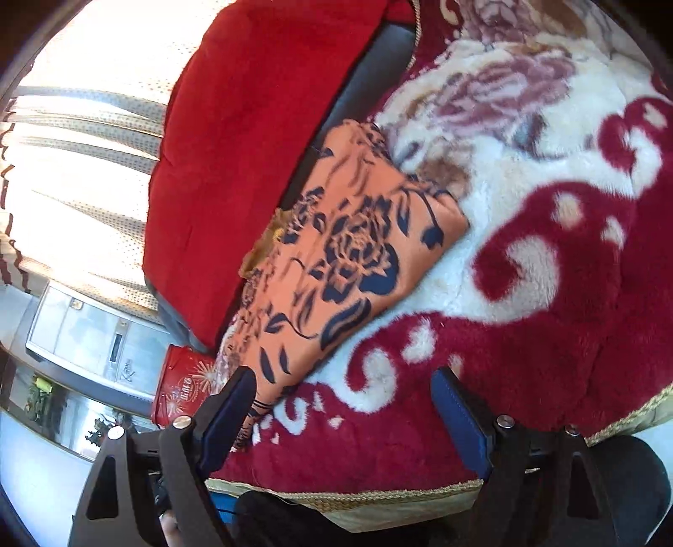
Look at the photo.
Who's farther from the camera here, the red box at x=181, y=387 or the blanket at x=547, y=274?
=> The red box.
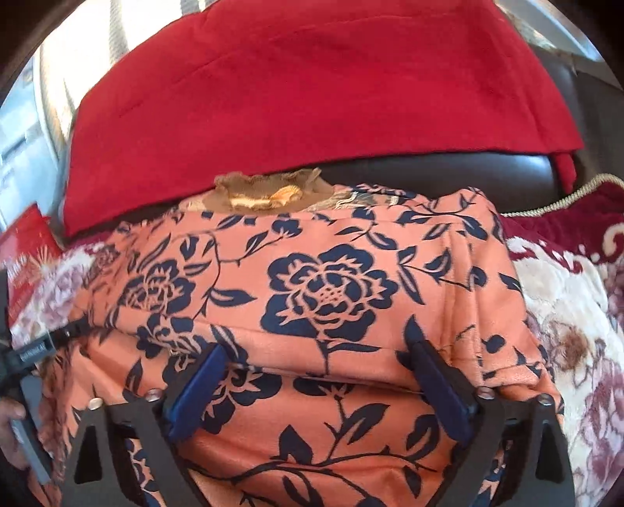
Who's farther from the camera here, the spot at x=226, y=422 or the dark leather backrest at x=429, y=172?
=> The dark leather backrest at x=429, y=172.
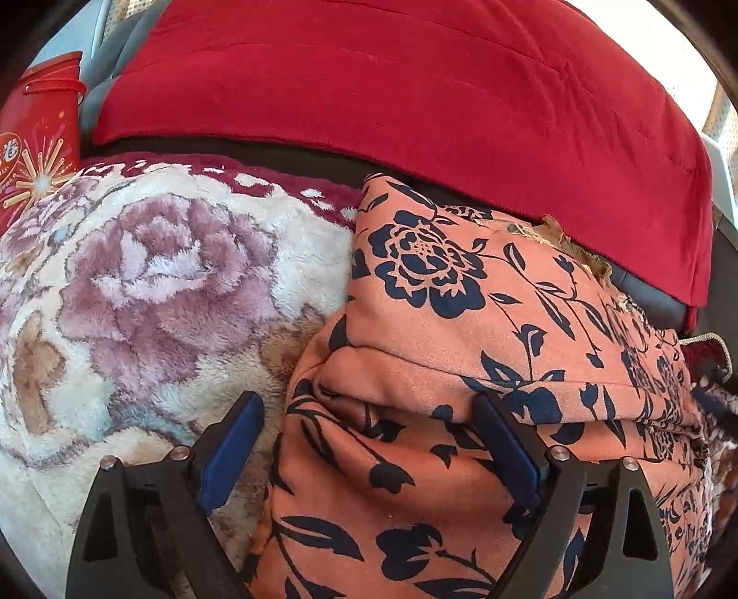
Who's farther from the camera here, the red blanket at x=415, y=102 or the fluffy floral blanket at x=139, y=286?
=> The red blanket.
